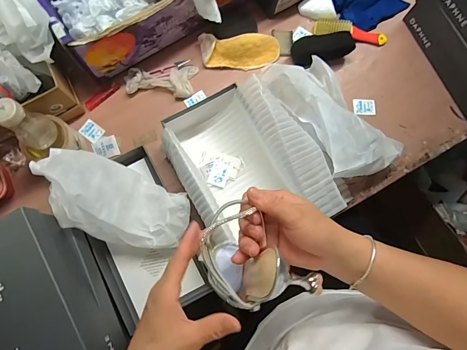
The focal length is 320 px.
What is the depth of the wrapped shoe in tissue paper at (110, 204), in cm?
53.9
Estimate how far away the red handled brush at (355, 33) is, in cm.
69.1
